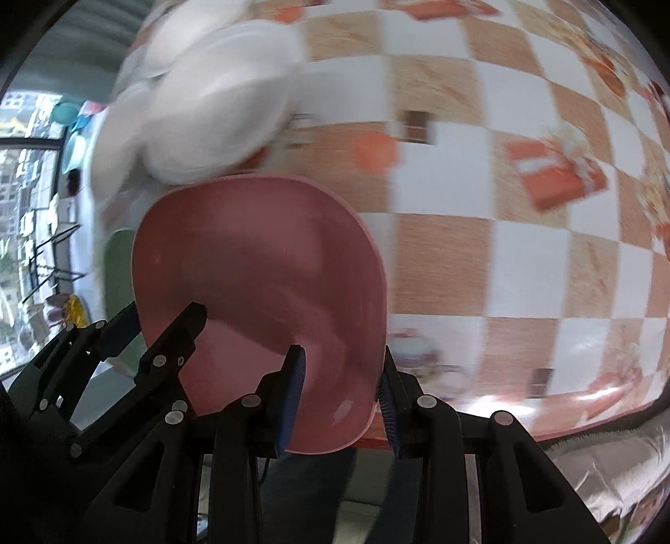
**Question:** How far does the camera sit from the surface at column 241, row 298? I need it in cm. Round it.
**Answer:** Approx. 15cm

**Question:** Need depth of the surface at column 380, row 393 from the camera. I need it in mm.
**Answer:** Approx. 102mm

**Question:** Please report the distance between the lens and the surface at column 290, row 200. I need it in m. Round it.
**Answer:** Approx. 0.12m

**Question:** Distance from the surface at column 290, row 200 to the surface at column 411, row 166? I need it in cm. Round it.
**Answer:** Approx. 9cm

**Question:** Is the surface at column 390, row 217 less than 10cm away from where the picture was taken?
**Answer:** No

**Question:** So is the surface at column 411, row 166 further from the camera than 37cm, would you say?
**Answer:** No

